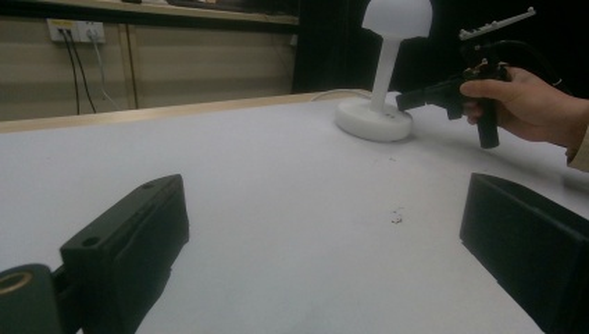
Input: I need to know if the point at x=118, y=85 is closer than 330 cm to the camera. (Y/N)
Output: Y
Input: How far is the point at x=446, y=259 from where the picture was taken (centimetres)?
Output: ~23.4 cm
Input: How far back from the lens is the point at x=115, y=74 (centimetres)?
Output: ~130.3 cm
Input: Is the point at x=343, y=309 more in the foreground than the point at x=209, y=114? (Y/N)
Output: Y
